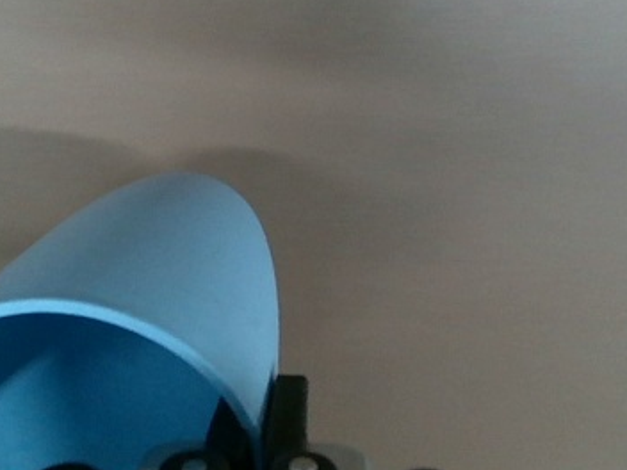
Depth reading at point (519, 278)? 323 mm.
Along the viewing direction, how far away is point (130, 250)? 149 mm.
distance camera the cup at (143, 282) 136 mm.
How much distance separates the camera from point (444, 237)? 303 mm.
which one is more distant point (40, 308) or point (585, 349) Point (585, 349).
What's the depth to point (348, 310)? 305 mm.
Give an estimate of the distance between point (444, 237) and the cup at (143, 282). 189 mm.
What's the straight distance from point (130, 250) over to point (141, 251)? 2 mm.
